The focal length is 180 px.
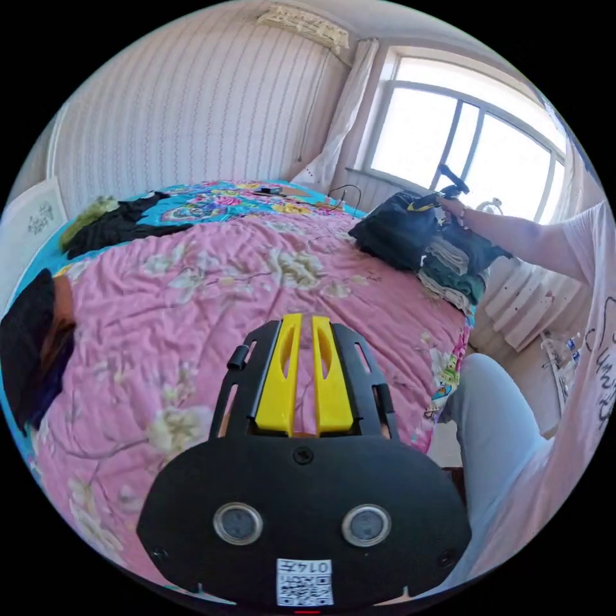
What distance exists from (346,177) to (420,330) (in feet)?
7.616

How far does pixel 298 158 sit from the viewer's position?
1783 mm

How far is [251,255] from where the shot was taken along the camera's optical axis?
0.526 metres

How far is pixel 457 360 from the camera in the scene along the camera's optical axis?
0.449 m

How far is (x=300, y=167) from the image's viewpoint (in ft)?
6.228

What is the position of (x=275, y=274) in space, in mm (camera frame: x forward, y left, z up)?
(490, 94, 109)

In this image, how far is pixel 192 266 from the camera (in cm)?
42.3

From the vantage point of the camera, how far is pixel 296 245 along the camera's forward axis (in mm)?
629

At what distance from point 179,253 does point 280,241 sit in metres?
0.348

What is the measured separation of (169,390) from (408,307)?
0.622 metres

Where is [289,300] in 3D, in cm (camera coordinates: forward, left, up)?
(42.6, 4.9, 3.2)

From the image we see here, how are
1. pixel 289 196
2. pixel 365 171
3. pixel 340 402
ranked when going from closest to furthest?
pixel 340 402
pixel 289 196
pixel 365 171

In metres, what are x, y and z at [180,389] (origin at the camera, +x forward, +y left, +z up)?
(0.220, 0.197, -0.114)

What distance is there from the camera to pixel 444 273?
63.2cm

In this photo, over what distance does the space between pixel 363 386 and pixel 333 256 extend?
2.018 ft

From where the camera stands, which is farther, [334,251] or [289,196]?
[289,196]

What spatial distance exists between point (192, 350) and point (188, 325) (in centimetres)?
6.3

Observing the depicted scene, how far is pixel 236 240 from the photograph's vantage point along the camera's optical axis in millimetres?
564

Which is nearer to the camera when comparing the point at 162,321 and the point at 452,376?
the point at 162,321

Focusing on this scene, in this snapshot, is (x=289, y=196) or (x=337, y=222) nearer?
(x=337, y=222)

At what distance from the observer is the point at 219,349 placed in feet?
0.952

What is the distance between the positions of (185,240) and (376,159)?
244.6cm

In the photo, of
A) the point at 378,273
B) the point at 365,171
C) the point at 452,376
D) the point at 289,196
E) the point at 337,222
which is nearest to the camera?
the point at 452,376
